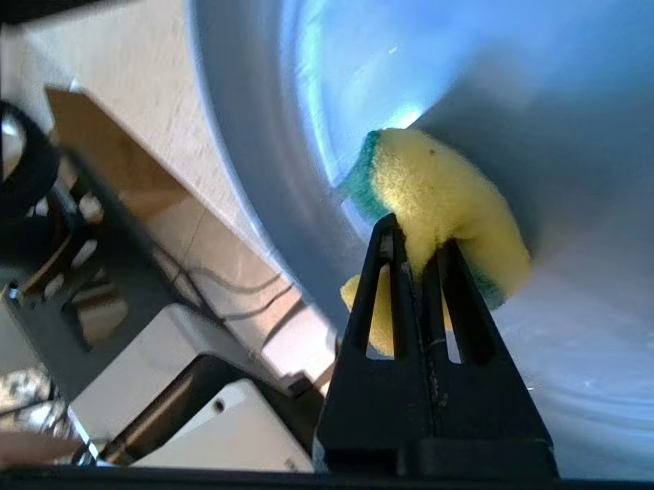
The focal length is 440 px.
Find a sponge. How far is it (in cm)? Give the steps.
Pixel: (414, 181)
Endpoints: (372, 132), (508, 298)
Span in pixels = √((508 − 372)² + (298 − 132)²) = 215 px
Actual span ≈ 6.6 cm
Distance = focal length × actual span ÷ span in pixels = 440 × 6.6 ÷ 215 = 13.5 cm
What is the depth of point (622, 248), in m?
0.141
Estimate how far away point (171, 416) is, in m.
0.367
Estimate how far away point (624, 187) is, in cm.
13.4
